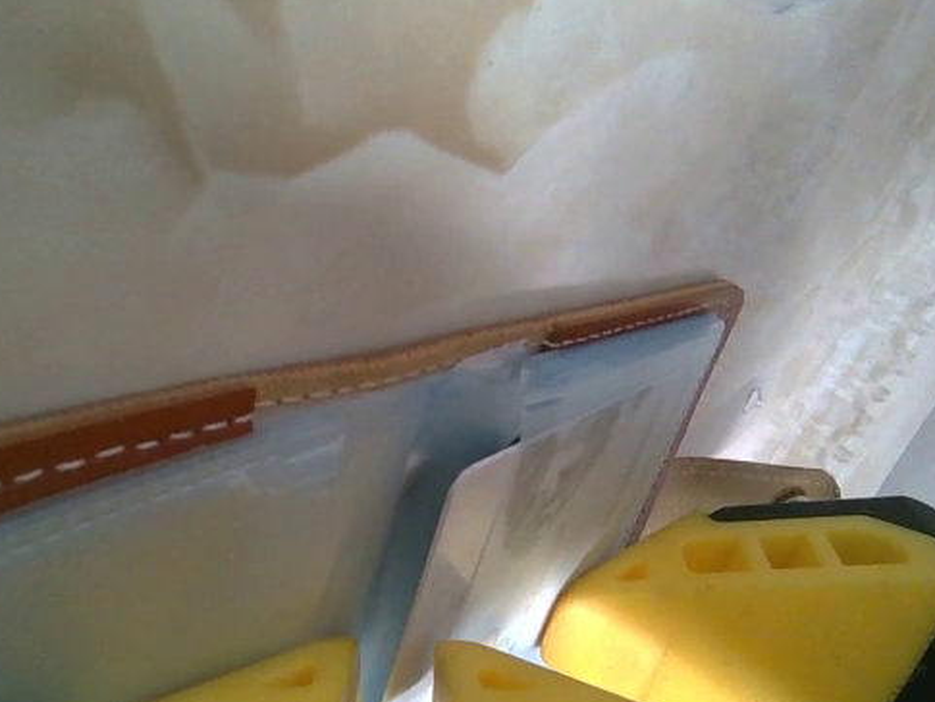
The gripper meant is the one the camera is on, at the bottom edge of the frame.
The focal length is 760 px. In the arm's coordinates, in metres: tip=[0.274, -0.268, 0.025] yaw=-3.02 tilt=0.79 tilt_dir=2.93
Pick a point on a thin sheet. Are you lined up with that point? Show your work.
Thin sheet: pixel (484, 558)
Spot straight below the gripper: (396, 674)
Offset right in the picture ≈ 0.014 m
Offset up in the picture ≈ 0.010 m
Picture right, in the arm's axes = (cos(yaw), sin(yaw)) = (cos(-3.02), sin(-3.02)) = (-0.993, -0.121)
Picture up, in the arm's axes = (-sin(yaw), cos(yaw)) = (0.121, -0.993)
Move = offset right · picture right + offset up · picture up = 0.014 · (-0.993, -0.121) + 0.010 · (0.121, -0.993) = (-0.013, -0.012) m
Target = tip + move = (0.274, -0.268) + (-0.013, -0.012) = (0.261, -0.280) m
Length of the move = √((-0.013)² + (-0.012)²) = 0.018 m
Lined up (within 0.02 m)? 0.018 < 0.02, so yes
